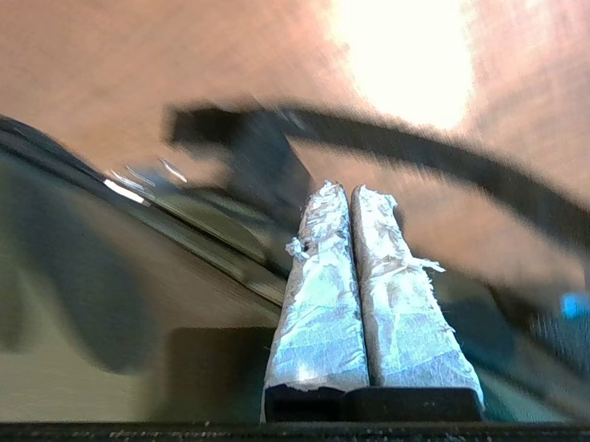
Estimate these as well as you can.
Question: Give the depth of pixel (14, 229) relative to the camera.
Answer: 325 mm, roughly.

Question: Depth to pixel (77, 266), please.
Answer: Approximately 305 mm.

Question: How far is pixel (128, 226) to pixel (585, 283)?
Answer: Just about 320 mm.

Question: Distance of pixel (196, 77) relative to pixel (525, 161)?
Answer: About 235 mm apart.

